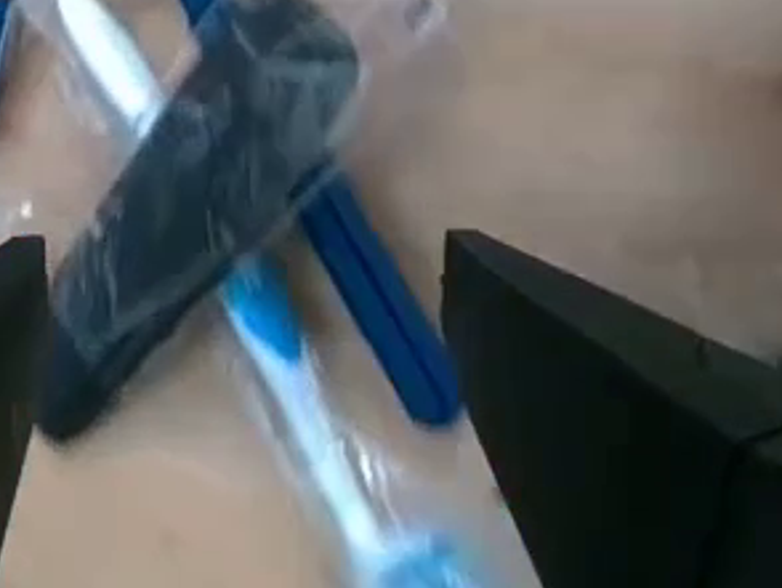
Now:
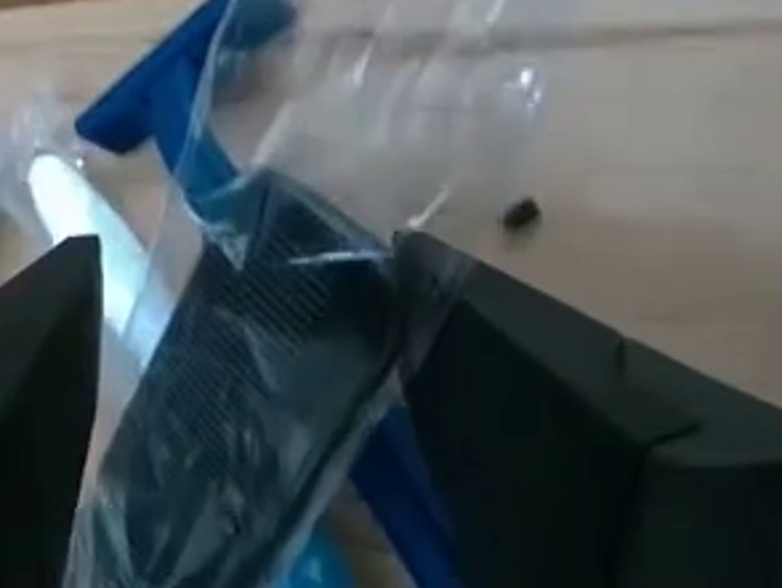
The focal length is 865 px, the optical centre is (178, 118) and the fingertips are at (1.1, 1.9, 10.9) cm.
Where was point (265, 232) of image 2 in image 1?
[263, 20]
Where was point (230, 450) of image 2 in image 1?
[211, 192]
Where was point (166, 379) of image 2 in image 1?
[161, 145]
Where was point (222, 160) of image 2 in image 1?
out of view
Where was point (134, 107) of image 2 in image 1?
out of view
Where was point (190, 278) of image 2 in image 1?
[189, 73]
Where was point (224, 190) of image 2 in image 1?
out of view
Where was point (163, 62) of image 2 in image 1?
out of view
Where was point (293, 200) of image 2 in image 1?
out of view
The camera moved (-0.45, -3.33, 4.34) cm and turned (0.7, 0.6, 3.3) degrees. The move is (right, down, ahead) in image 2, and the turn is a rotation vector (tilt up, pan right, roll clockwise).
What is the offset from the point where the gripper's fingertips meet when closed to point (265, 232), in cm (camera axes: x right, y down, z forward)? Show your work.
Match in image 1: (263, 20)
Lens distortion: small
With the camera's turn undone = (263, 20) rotated by (-0.7, -0.6, -3.3) degrees = (248, 26)
Parallax in y = 26 - 232 = -206 px
Pixels from centre = 26 - 118 = -92 px
Depth = (focal length * move down - pixels from centre * move ahead) / parallax = (865 * (-3.33) - (-92) * 4.34) / (-206) = (-2880.45 - (-399.28)) / (-206) = -2481.17 / (-206) = 12.0 cm
Right of the camera = (x - centre x) * depth / focal length = (265 - 178) * 12.0 / 865 = 1.2 cm
Down from the camera = (y - centre y) * depth / focal length = (232 - 118) * 12.0 / 865 = 1.6 cm
Offset = (right, down, depth) - fingertips = (1.2, 1.6, 12.0) - (1.1, 1.9, 10.9) = (0.1, -0.3, 1.1) cm
Between the fingers? maybe
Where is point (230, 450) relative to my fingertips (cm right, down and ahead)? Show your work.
Match in image 1: (211, 192)
Lens distortion: small
With the camera's turn undone = (211, 192) rotated by (-0.7, -0.6, -3.3) degrees = (206, 201)
Parallax in y = 201 - 450 = -249 px
Pixels from centre = 201 - 118 = 83 px
Depth = (focal length * move down - pixels from centre * move ahead) / parallax = (865 * (-3.33) - 83 * 4.34) / (-249) = (-2880.45 - 360.22) / (-249) = -3240.67 / (-249) = 13.0 cm
Right of the camera = (x - centre x) * depth / focal length = (230 - 178) * 13.0 / 865 = 0.8 cm
Down from the camera = (y - centre y) * depth / focal length = (450 - 118) * 13.0 / 865 = 5.0 cm
Offset = (right, down, depth) - fingertips = (0.8, 5.0, 13.0) - (1.1, 1.9, 10.9) = (-0.3, 3.1, 2.1) cm
Between the fingers? no
